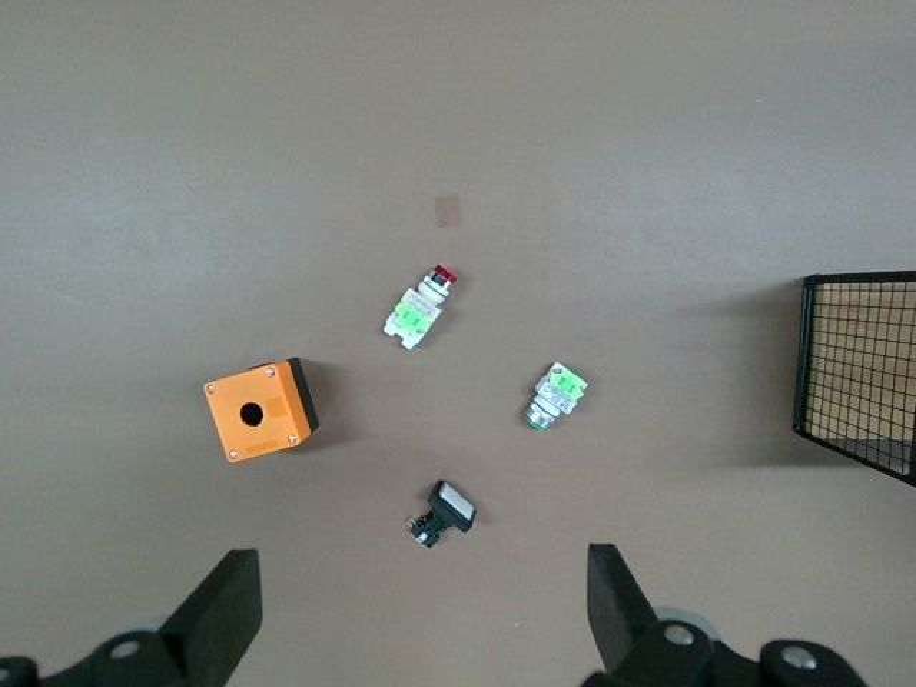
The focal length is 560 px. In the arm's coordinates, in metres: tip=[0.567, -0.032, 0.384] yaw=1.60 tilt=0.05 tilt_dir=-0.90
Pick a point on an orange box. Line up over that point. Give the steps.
Orange box: pixel (262, 407)
Spot straight below the gripper: (468, 365)
Gap right in the image ≈ -0.180 m
Gap up in the image ≈ -0.025 m
Image right, in the arm's axes = (cos(yaw), sin(yaw)) = (cos(1.60), sin(1.60)) = (-0.029, 1.000)
Image up, in the arm's axes = (-sin(yaw), cos(yaw)) = (-1.000, -0.029)
Move = gap right × image right + gap up × image up = -0.180 × (-0.029, 1.000) + (-0.025) × (-1.000, -0.029) = (0.030, -0.179) m
Goal = tip + move = (0.567, -0.032) + (0.030, -0.179) = (0.597, -0.211) m
Distance to move = √(0.030² + (-0.179)²) = 0.181 m
Lined up already (within 0.02 m)? 0.181 ≥ 0.02, so no
